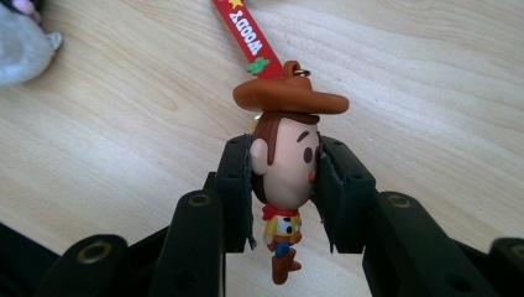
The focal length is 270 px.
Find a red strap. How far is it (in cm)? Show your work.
Pixel: (265, 67)
Opposite edges: (239, 43), (260, 30)
Size in the image = sqrt((260 - 239)^2 + (43 - 30)^2) = 25 px
True size: about 1.6 cm
Distance = focal length * true size / size in the image = 270 * 1.6 / 25 = 17.3 cm
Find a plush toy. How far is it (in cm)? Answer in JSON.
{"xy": [27, 46], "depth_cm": 16.4}
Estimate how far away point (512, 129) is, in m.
0.186
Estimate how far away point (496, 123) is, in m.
0.186
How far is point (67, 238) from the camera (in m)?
0.194
